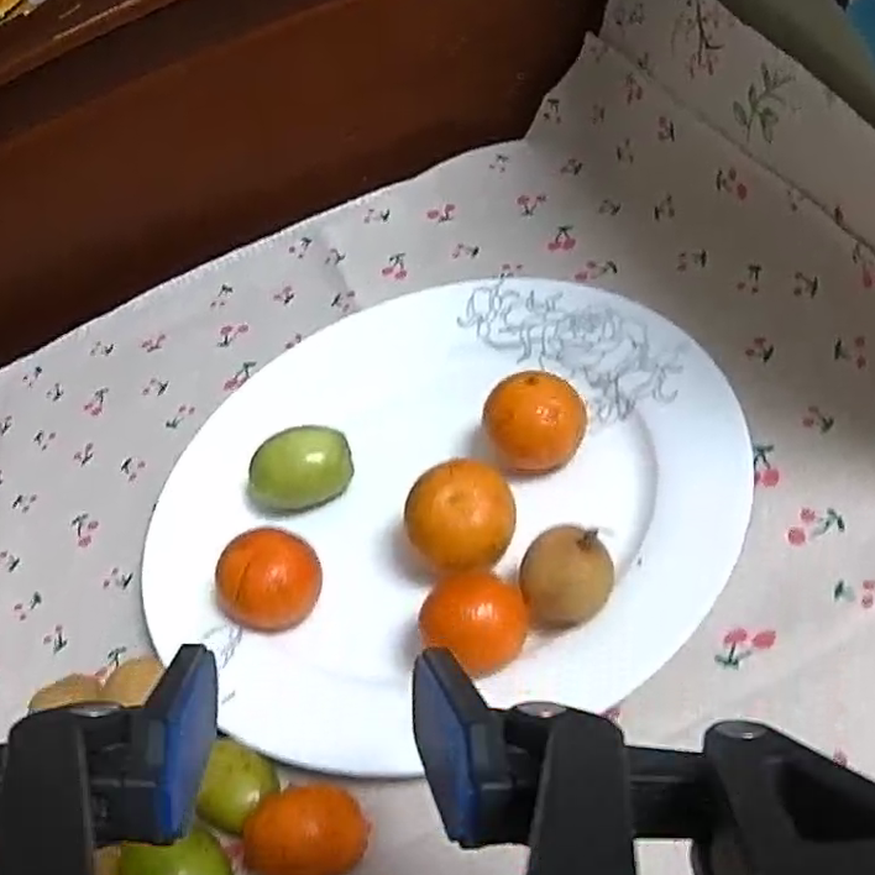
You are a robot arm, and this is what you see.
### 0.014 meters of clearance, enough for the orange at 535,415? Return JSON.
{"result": false}

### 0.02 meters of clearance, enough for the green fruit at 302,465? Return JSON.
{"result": false}

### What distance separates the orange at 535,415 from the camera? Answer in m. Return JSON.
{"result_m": 0.282}

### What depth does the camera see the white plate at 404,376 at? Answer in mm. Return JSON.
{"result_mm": 351}

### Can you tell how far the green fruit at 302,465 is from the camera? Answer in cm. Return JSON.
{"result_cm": 31.0}

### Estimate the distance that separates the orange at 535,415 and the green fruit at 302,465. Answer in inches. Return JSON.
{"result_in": 3.1}

